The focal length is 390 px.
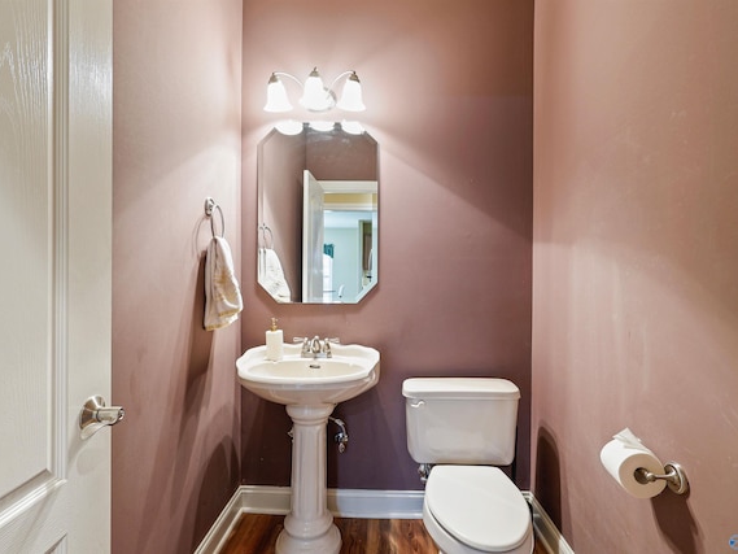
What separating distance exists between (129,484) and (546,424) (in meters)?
1.57

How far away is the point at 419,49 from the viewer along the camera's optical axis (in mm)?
1868

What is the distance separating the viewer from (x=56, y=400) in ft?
1.99

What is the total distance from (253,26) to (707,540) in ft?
8.04

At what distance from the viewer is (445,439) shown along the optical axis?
1633 millimetres

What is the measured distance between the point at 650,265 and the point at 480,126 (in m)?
1.10

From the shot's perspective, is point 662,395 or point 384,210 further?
point 384,210

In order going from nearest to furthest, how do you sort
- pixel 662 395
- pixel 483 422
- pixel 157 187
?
pixel 662 395 < pixel 157 187 < pixel 483 422

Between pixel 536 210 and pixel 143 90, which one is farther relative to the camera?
pixel 536 210

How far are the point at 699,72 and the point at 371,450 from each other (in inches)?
71.5

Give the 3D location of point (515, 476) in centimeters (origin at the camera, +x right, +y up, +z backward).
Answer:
(71, -96, -187)

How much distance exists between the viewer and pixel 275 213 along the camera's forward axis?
1914mm

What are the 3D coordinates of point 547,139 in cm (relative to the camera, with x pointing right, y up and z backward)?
(79, 60, -170)

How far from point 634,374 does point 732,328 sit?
1.14ft

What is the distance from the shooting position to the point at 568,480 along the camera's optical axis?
1480mm

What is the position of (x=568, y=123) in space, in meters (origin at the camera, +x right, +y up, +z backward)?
(0.78, 0.60, -1.51)

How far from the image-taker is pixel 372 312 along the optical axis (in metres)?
1.89

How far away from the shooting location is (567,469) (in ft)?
4.90

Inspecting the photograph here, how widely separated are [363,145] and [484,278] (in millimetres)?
870

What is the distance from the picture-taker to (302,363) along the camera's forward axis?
1.75 m

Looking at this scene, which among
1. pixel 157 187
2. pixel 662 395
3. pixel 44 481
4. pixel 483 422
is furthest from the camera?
pixel 483 422

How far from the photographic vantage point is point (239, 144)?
187 centimetres
